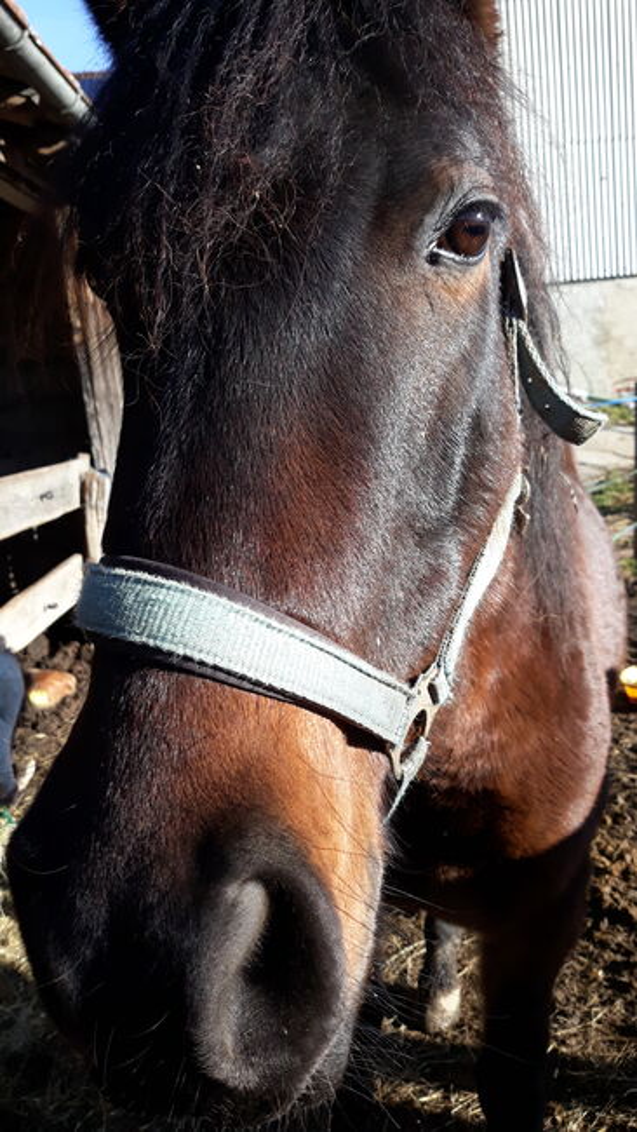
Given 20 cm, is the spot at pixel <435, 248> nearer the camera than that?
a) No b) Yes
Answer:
a
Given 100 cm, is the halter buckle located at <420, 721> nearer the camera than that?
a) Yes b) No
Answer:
a
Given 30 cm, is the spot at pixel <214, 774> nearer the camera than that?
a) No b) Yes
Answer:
a
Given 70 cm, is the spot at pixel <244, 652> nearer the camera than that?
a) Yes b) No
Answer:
a
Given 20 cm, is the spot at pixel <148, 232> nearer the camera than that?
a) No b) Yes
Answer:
a
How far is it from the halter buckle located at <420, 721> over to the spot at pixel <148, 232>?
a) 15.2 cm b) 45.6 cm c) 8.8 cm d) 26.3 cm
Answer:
d
